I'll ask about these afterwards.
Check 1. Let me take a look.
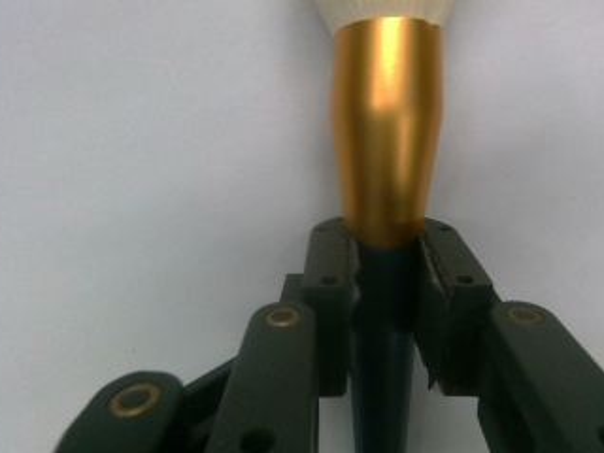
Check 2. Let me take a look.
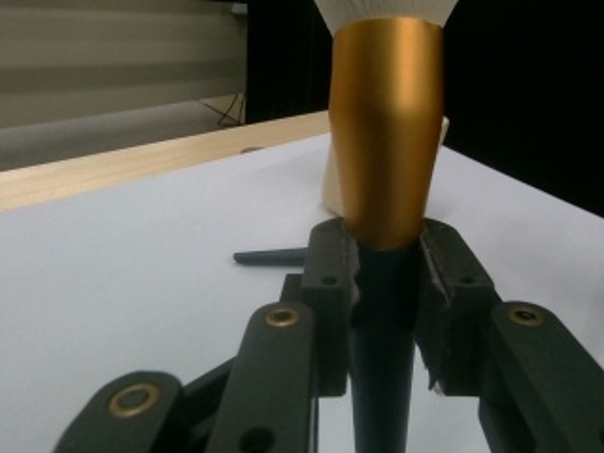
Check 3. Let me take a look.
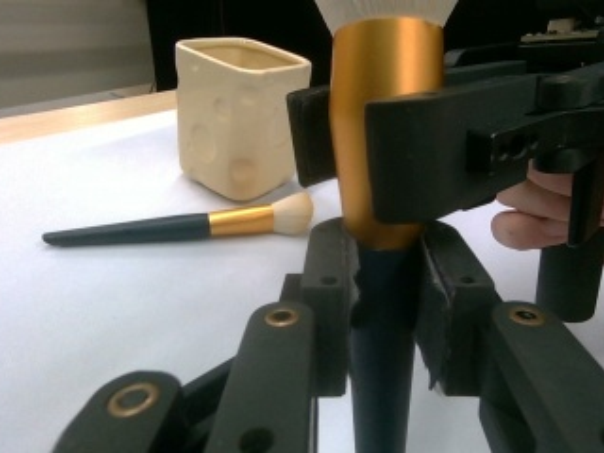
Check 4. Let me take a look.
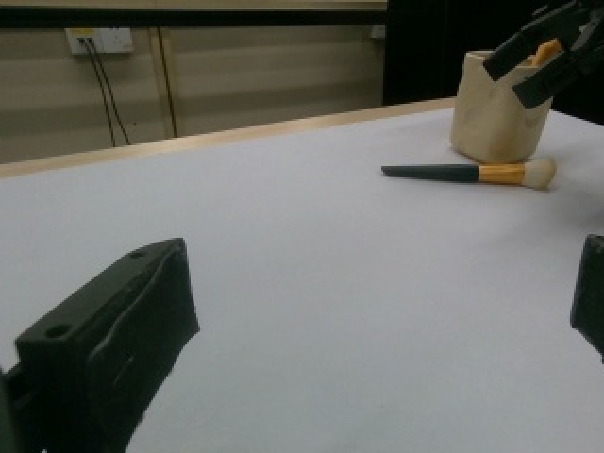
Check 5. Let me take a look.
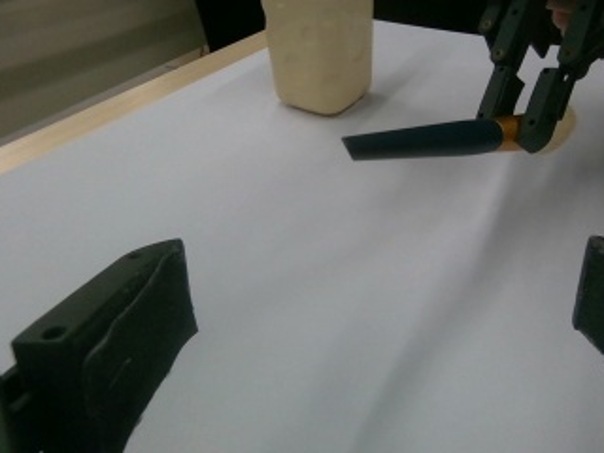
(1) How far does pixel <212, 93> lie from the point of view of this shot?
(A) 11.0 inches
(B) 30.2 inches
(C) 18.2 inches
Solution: C
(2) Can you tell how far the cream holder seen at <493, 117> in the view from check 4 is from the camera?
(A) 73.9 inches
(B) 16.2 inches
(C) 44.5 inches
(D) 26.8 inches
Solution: B
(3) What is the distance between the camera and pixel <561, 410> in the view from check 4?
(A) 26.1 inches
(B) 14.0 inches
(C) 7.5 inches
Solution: C
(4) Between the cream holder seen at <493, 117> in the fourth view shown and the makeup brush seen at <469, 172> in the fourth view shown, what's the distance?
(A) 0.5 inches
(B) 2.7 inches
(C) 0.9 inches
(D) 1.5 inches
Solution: B
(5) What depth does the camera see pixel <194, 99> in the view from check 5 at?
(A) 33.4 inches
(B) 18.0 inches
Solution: B
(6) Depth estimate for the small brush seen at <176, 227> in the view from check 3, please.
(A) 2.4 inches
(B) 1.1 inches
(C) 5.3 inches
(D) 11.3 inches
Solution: D
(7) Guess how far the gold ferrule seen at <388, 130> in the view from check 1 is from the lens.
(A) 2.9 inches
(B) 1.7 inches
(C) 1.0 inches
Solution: A
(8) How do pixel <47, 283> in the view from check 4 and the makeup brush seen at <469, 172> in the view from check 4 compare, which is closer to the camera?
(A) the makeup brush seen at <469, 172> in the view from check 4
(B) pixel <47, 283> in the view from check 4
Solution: B
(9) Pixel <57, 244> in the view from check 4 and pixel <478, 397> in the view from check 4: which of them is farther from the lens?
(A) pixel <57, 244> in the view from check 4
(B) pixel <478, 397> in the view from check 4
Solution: A
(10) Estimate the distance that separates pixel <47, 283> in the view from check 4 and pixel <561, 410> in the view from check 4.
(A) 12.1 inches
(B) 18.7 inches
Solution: A
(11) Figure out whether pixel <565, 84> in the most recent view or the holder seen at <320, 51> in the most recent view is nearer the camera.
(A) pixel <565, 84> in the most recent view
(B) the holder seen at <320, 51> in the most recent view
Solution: A
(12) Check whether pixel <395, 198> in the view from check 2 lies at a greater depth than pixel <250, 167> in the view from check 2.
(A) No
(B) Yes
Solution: A
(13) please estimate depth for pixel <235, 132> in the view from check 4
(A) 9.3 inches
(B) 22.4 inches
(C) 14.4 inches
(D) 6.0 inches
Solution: B
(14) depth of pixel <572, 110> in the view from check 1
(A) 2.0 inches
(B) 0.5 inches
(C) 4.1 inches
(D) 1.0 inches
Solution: C
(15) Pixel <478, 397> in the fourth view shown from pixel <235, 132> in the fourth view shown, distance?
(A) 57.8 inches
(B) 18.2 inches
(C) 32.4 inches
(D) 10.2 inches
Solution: B
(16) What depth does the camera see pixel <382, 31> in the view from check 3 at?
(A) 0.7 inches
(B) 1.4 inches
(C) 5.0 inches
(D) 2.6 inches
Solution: D
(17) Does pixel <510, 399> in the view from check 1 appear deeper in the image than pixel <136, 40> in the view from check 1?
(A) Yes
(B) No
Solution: B
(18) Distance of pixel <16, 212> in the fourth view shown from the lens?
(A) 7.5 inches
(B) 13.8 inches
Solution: B
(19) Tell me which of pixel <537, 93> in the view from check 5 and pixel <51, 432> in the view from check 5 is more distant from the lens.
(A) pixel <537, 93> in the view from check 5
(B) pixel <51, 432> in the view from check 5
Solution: A
